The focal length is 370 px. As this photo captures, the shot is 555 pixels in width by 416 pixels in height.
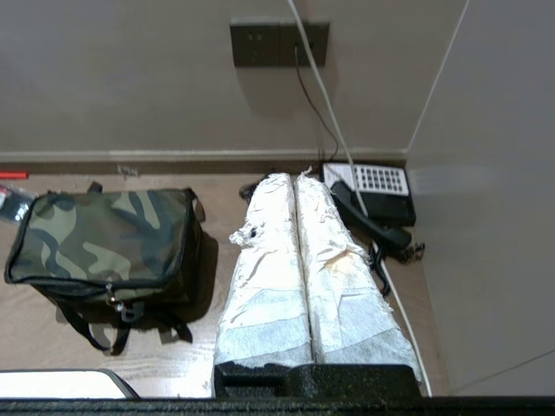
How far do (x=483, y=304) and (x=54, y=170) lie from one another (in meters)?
1.014

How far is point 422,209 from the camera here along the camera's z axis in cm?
83.7

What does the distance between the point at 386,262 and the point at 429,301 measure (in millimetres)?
117

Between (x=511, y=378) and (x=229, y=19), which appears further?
(x=229, y=19)

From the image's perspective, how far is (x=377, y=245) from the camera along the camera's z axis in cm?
82.7

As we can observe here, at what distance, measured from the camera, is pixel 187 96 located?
0.780m

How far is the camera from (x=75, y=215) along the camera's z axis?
0.686 m

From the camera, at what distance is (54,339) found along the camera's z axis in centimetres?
74.0

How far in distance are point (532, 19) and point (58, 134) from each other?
933 millimetres

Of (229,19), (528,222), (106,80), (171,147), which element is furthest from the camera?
(171,147)

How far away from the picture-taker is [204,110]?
81.4 centimetres

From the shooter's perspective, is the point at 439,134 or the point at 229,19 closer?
the point at 229,19

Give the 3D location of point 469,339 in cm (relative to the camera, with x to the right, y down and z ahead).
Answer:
(31.8, 21.9, 63.0)

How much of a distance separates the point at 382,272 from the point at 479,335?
0.786ft

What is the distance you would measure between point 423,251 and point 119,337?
2.173ft

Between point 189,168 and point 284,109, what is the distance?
30.2 centimetres

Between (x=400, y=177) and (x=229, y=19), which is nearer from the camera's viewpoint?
(x=229, y=19)

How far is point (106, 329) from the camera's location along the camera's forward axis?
0.751 m

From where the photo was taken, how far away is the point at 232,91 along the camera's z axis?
77.0cm

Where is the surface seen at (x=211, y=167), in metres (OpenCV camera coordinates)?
(-0.171, -0.103, 0.953)

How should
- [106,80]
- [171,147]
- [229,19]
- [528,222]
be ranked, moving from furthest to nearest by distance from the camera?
[171,147] → [106,80] → [229,19] → [528,222]

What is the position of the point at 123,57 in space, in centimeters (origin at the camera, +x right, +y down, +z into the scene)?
(-29.6, -28.9, 70.2)

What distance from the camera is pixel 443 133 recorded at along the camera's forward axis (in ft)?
2.400
